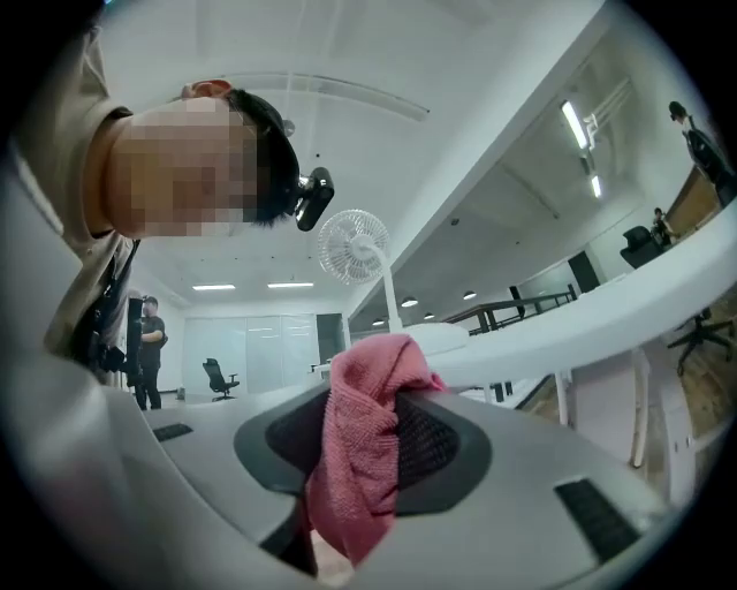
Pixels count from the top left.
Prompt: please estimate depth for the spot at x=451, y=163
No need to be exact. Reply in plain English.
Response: The range from the camera to the spot at x=451, y=163 is 58 in.

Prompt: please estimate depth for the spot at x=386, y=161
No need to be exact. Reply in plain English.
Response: The range from the camera to the spot at x=386, y=161 is 93 in.

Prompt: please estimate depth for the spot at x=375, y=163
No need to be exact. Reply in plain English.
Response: The range from the camera to the spot at x=375, y=163 is 94 in.

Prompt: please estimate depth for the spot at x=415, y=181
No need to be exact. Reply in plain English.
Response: The range from the camera to the spot at x=415, y=181 is 83 in.

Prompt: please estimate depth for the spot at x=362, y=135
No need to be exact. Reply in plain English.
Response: The range from the camera to the spot at x=362, y=135 is 77 in.

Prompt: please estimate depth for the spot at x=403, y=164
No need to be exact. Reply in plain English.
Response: The range from the camera to the spot at x=403, y=164 is 89 in.

